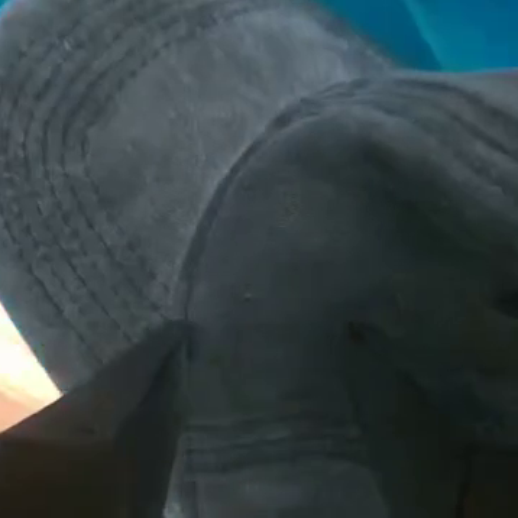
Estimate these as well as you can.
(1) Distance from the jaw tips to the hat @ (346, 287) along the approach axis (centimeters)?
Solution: About 1.2 cm.
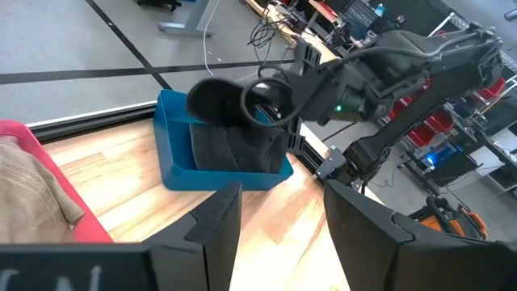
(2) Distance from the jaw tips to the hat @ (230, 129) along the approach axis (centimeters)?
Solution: About 36.8 cm.
